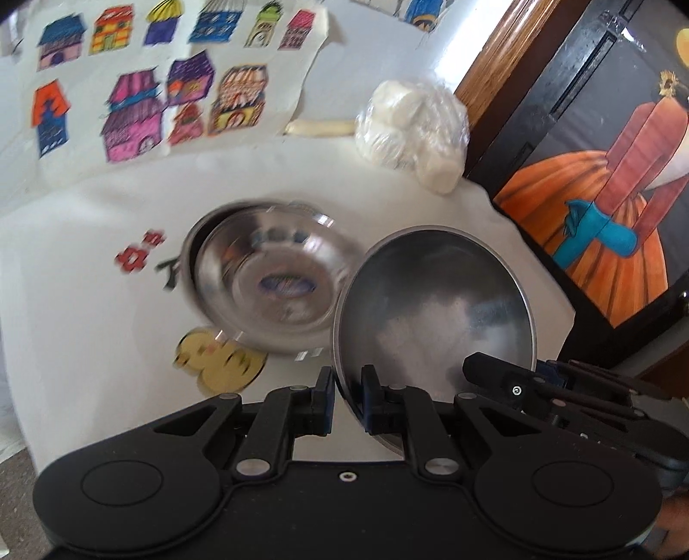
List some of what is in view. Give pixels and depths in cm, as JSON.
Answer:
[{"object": "white cloth", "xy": [108, 336], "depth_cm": 19.9}, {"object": "steel bowl", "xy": [435, 310], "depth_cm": 19.1}]

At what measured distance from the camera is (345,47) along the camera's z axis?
374 millimetres

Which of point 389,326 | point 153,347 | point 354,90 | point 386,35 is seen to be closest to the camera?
point 389,326

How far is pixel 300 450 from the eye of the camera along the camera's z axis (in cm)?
21.7

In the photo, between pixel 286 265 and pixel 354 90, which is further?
pixel 354 90

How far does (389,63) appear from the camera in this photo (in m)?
0.46

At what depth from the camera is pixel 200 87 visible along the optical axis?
11.32 inches

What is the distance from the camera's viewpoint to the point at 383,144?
0.46m

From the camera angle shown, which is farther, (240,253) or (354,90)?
(354,90)

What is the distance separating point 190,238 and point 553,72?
0.88m

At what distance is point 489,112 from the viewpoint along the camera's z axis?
56.4 centimetres

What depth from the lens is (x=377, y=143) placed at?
46.0 cm

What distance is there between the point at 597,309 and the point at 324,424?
3.501ft

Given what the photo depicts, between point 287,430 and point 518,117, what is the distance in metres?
0.90

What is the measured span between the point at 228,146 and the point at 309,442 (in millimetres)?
367

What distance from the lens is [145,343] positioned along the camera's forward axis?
21.2 centimetres

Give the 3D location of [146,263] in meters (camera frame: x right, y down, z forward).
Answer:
(-0.180, -0.030, 0.247)

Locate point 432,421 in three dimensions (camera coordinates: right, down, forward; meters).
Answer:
(0.023, 0.034, 0.081)
